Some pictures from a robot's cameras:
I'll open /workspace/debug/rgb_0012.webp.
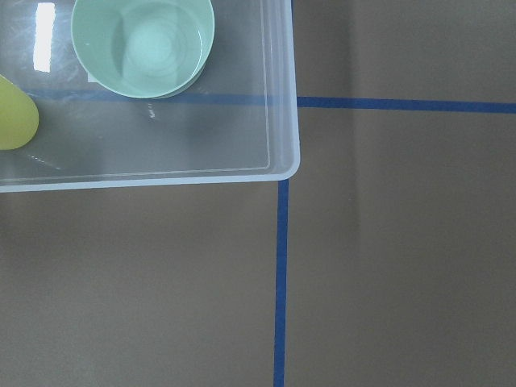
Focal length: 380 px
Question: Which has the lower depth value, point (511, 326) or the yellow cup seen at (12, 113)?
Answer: the yellow cup seen at (12, 113)

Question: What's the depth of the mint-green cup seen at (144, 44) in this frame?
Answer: 0.353m

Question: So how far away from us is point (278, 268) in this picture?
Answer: 0.354m

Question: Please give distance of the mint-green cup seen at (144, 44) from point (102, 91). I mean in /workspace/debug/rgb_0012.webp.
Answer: 0.060m

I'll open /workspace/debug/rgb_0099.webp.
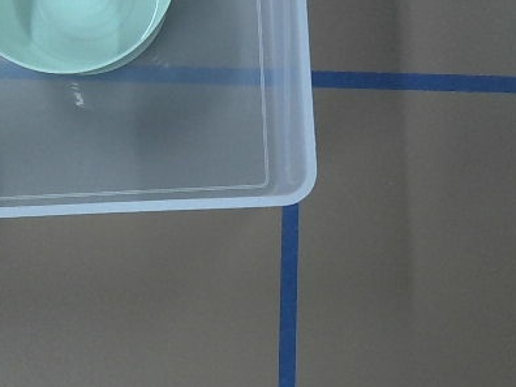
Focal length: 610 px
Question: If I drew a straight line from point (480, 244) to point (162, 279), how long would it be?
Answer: 0.188m

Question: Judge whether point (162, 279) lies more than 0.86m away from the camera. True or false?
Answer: false

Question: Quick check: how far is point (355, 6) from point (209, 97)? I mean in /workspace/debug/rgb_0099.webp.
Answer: 0.102m

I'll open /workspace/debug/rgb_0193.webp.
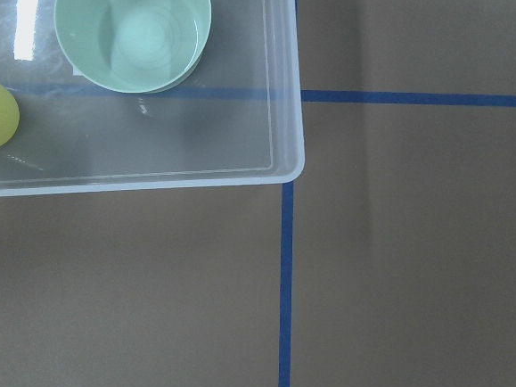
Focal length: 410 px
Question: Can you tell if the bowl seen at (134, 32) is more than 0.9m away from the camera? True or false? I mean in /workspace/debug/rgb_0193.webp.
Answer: false

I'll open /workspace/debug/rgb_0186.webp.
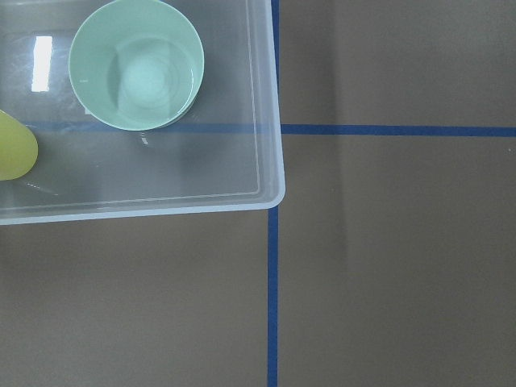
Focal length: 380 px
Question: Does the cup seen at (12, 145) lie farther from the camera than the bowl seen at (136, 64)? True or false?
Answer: false

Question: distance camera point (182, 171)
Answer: 0.370m

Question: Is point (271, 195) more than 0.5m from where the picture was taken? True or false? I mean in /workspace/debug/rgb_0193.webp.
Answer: false

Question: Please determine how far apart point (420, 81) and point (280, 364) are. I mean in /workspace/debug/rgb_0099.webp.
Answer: 0.186m

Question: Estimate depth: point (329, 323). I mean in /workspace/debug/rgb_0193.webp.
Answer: 0.356m

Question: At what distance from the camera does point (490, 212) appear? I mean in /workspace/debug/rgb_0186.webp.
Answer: 0.375m

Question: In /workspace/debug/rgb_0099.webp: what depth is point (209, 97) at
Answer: 0.360m

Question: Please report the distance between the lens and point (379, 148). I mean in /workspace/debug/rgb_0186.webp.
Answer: 0.376m

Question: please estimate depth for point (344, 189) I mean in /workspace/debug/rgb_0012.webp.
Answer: 0.356m

